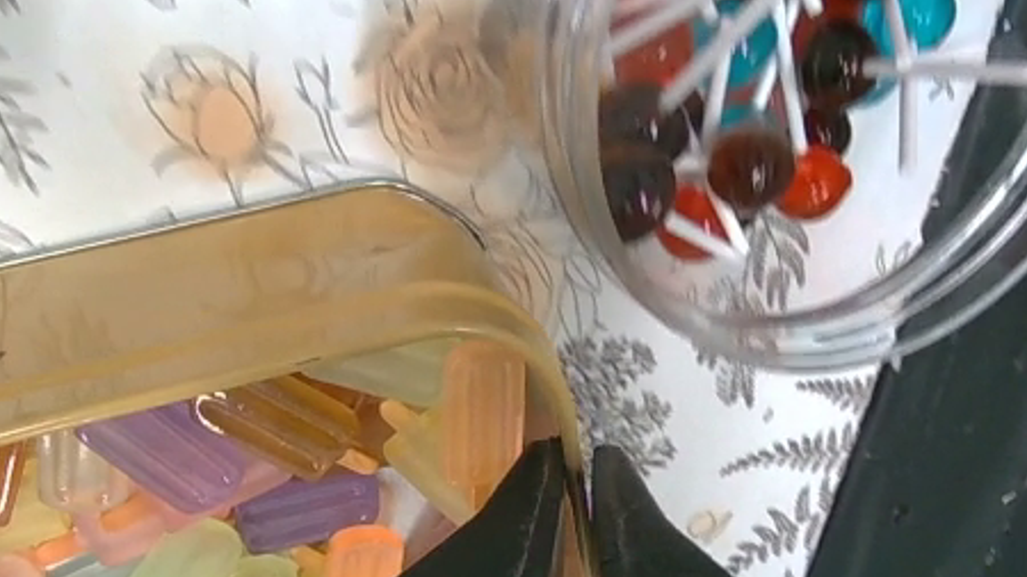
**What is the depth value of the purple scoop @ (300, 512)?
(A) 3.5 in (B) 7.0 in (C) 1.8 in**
B

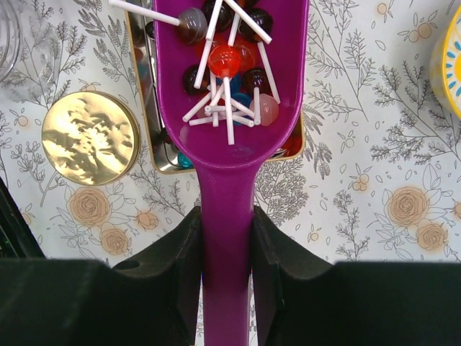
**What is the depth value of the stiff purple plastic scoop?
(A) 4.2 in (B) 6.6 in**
A

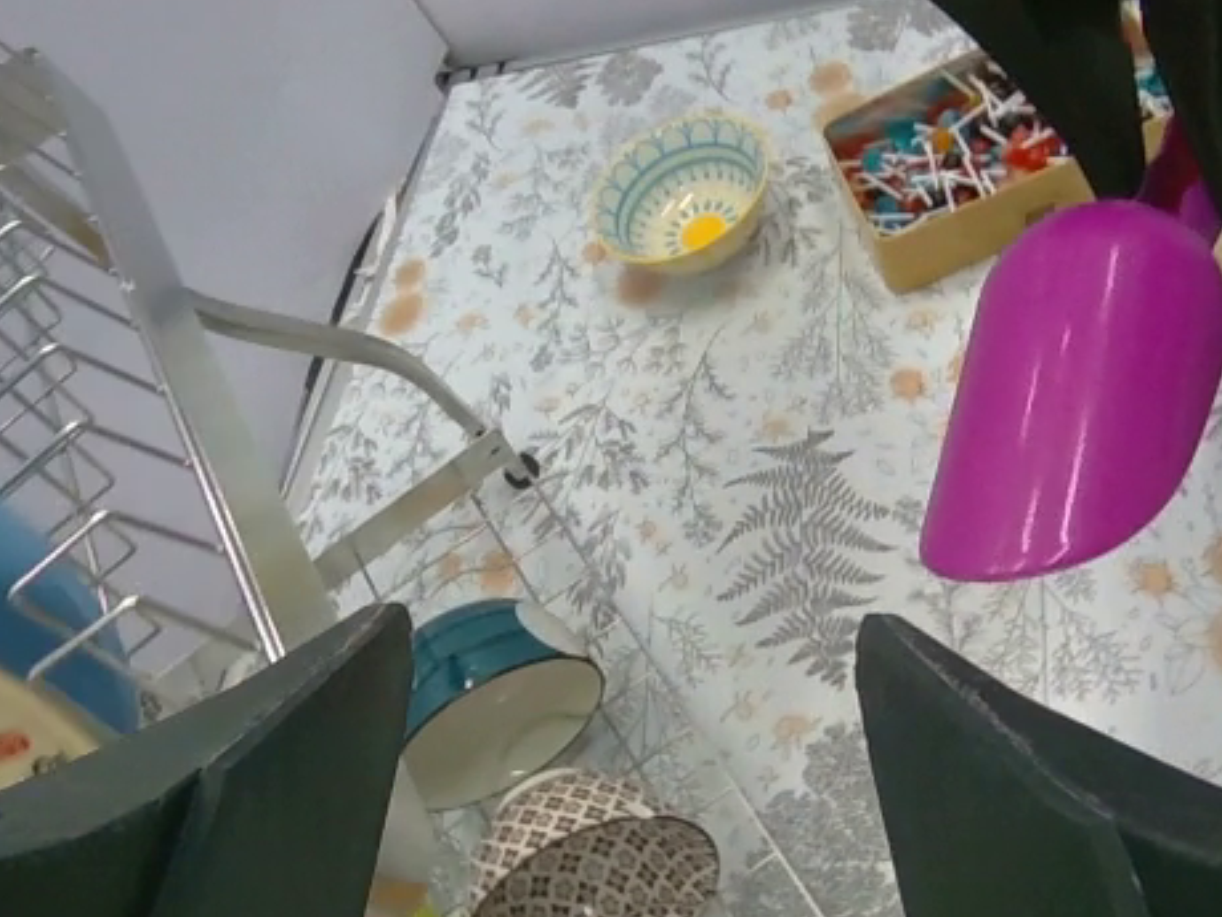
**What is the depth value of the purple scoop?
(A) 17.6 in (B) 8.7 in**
B

